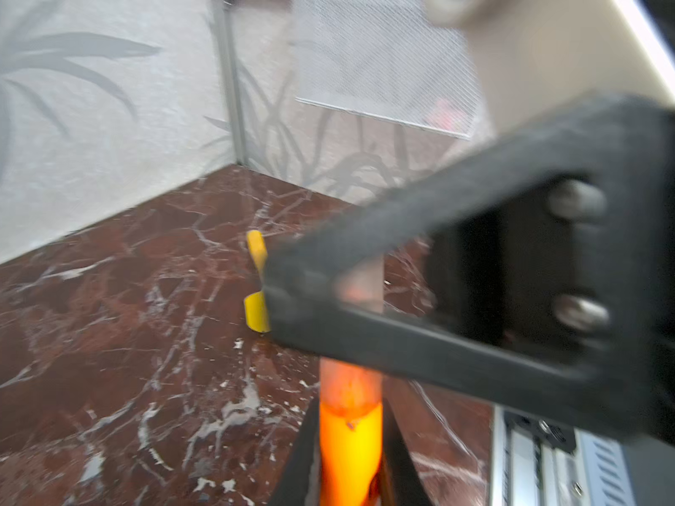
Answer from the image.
[INFO] shallower of the short translucent pinkish cap at <351, 390> and the spot at <41, 423>: The short translucent pinkish cap at <351, 390>
[INFO] the slim orange marker pen at <351, 443>–the short translucent pinkish cap at <351, 390> distance: 1 centimeter
[INFO] the slim orange marker pen at <351, 443> camera depth: 6 centimeters
